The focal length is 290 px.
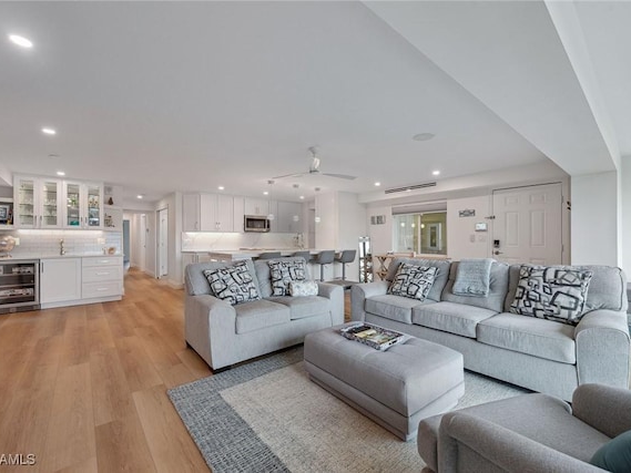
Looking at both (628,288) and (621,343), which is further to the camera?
(628,288)

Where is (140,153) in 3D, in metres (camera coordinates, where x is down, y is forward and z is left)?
(-1.12, 3.88, 2.37)

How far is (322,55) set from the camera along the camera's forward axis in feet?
6.13

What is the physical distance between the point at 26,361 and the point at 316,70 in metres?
3.76

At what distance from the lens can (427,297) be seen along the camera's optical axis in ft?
10.7

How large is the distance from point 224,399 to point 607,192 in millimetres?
5125

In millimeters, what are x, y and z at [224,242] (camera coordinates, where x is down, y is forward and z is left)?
(147, 7675, 2432)

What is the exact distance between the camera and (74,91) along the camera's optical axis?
88.5 inches

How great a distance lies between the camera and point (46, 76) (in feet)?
6.72

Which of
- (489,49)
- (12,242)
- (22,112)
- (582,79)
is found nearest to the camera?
(489,49)

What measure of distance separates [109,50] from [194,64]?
49 centimetres

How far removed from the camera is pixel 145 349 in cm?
306

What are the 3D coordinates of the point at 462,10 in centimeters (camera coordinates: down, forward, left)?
(-91, 117, -59)

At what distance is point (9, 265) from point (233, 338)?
4748 millimetres

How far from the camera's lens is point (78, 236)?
224 inches

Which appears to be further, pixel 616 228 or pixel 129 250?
pixel 129 250

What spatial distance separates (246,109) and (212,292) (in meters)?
1.84

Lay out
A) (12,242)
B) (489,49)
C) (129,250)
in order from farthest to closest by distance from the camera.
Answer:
(129,250) > (12,242) > (489,49)

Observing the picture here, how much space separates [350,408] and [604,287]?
7.49 feet

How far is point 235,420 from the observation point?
188 centimetres

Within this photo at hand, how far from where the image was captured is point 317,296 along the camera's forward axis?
11.0ft

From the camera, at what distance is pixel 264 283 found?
3.44 meters

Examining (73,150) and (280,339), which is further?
(73,150)
